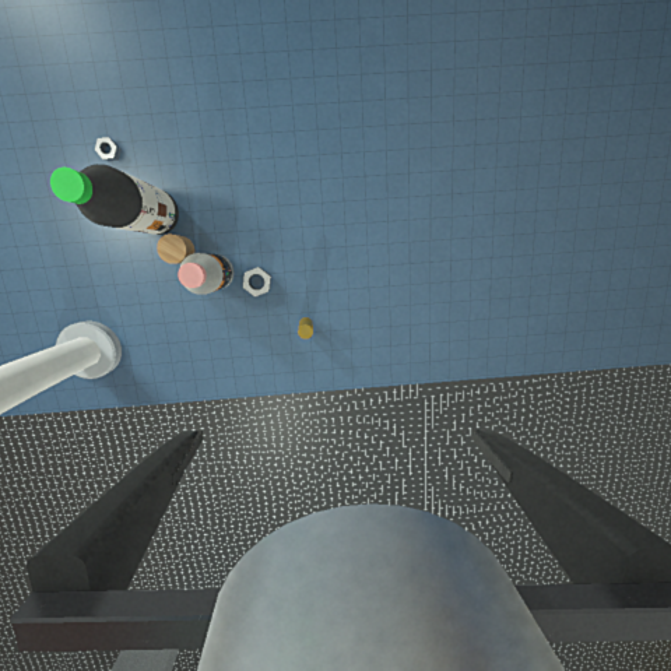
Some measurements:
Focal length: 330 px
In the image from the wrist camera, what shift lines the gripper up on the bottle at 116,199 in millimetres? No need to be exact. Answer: Left: 217 mm; up: 126 mm.
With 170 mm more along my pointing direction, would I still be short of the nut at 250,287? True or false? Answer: True.
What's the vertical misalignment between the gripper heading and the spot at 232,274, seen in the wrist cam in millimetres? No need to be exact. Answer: Up: 39 mm.
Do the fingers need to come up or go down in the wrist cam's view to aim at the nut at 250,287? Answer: Up.
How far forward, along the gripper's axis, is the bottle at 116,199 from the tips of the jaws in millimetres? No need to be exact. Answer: 261 mm.
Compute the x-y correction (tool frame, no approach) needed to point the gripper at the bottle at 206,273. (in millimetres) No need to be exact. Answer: Left: 144 mm; up: 47 mm.
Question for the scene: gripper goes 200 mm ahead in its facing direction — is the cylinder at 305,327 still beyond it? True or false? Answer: True.
